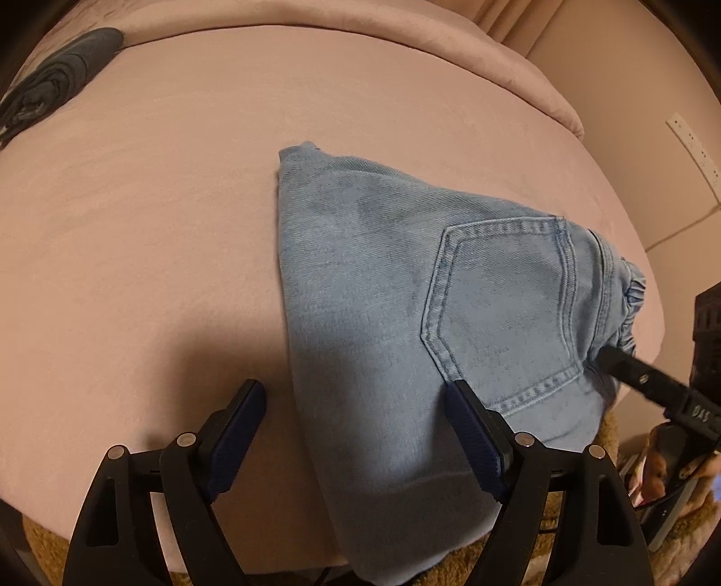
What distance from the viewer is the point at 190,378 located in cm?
10.2

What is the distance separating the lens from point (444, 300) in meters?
0.13

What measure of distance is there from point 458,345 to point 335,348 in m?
0.06

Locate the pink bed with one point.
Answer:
[157, 225]

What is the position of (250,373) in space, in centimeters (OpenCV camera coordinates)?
(-4.8, 2.9, 11.2)

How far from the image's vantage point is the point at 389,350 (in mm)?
118

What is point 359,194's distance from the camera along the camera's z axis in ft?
0.43

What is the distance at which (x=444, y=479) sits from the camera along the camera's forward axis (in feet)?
0.33

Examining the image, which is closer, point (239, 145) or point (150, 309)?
point (150, 309)

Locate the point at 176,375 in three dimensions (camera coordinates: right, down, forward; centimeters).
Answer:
(-8.0, 3.0, 10.0)

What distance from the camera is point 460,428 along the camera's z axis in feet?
0.32

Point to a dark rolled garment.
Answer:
(49,99)

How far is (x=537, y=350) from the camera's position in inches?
5.74

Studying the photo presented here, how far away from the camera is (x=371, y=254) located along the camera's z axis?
127 mm

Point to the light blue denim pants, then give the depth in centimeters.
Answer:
(397, 316), 12.3 centimeters

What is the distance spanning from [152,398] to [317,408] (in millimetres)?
75

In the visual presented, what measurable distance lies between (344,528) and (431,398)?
71mm

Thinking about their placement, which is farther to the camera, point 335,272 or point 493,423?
point 335,272

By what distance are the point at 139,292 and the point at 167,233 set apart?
33 mm
